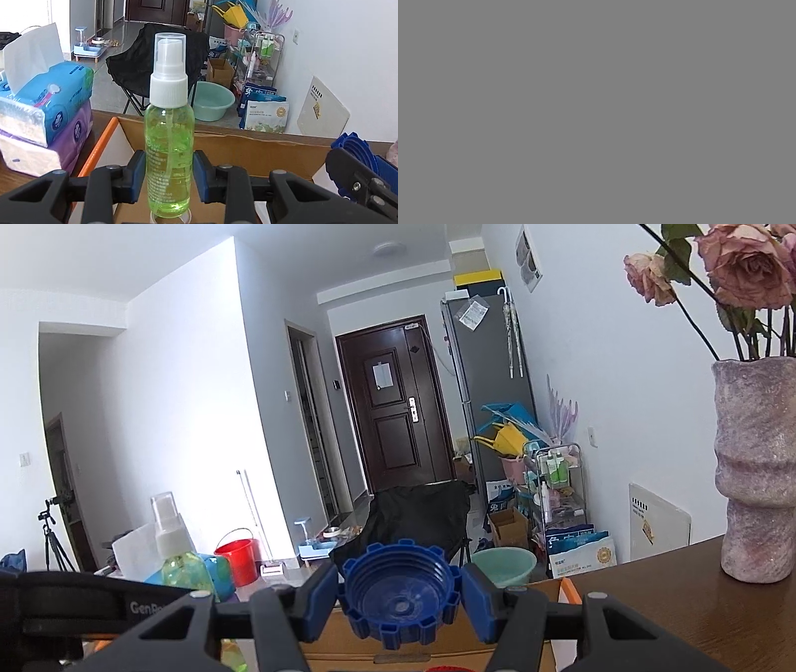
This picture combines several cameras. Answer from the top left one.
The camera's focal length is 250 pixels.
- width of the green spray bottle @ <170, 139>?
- 2.9 cm
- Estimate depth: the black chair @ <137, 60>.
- 154.4 cm
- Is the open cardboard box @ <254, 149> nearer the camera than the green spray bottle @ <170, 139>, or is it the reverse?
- the green spray bottle
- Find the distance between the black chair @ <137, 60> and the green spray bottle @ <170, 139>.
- 144.4 cm
